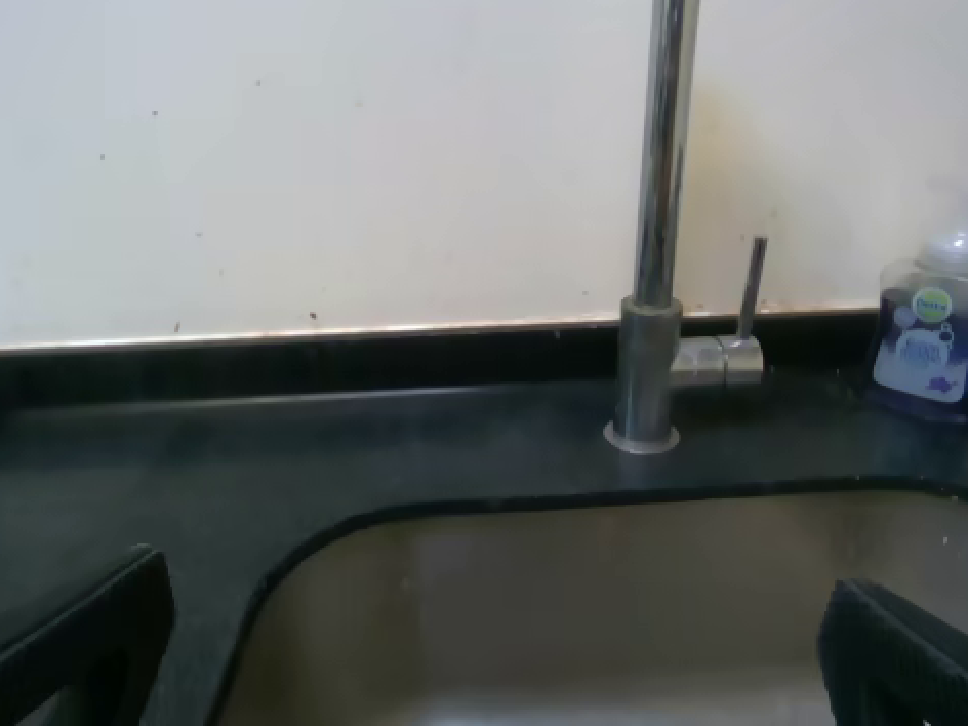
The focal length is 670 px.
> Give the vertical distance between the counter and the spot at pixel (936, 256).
10.4cm
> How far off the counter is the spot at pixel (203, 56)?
23.2cm
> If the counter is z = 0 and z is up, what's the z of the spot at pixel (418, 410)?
0.0cm
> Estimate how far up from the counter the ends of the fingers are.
17.7cm
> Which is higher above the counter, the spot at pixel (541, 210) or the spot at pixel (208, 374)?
The spot at pixel (541, 210)
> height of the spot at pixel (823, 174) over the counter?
14.2cm
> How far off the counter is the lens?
25.3cm
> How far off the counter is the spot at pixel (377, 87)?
21.0cm
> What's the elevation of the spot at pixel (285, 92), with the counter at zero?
20.9cm
